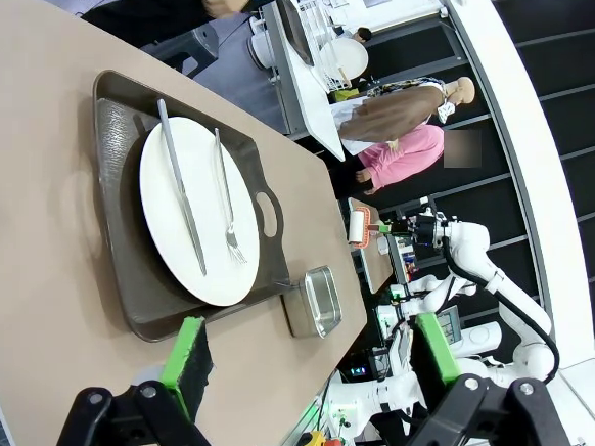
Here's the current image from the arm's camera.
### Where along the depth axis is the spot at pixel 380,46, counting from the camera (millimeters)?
4802 millimeters from the camera.

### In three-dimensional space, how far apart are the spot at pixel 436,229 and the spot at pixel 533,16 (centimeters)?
approx 481.9 centimeters

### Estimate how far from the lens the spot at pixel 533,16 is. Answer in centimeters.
About 379.0 centimeters from the camera.

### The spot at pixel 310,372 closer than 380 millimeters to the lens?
No.

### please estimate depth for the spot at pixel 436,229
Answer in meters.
Looks like 1.073 meters.

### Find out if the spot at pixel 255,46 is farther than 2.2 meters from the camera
Yes.

